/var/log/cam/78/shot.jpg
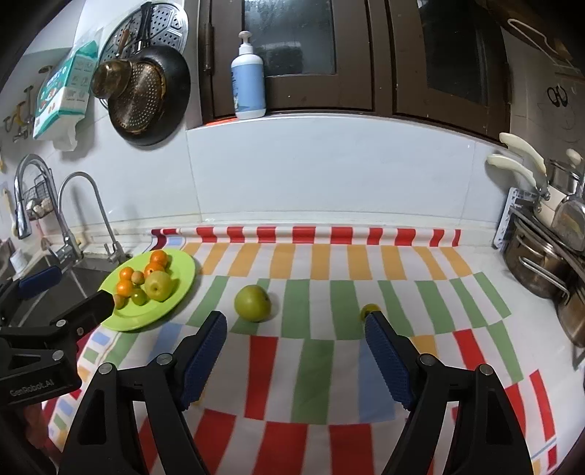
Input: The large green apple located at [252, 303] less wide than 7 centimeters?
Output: Yes
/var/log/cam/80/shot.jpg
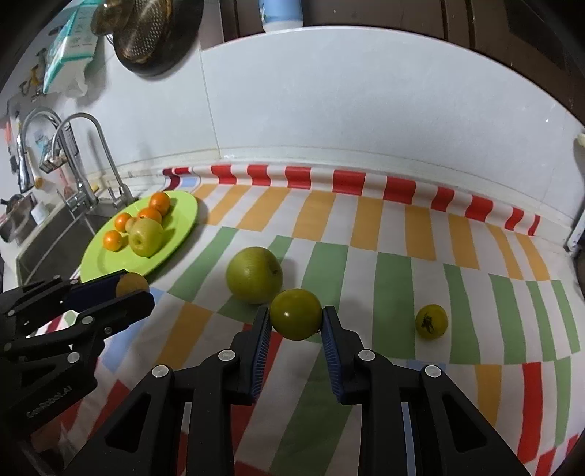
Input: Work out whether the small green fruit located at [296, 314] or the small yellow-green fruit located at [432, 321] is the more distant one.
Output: The small yellow-green fruit
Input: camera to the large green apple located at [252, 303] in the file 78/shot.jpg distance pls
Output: 27.2 centimeters
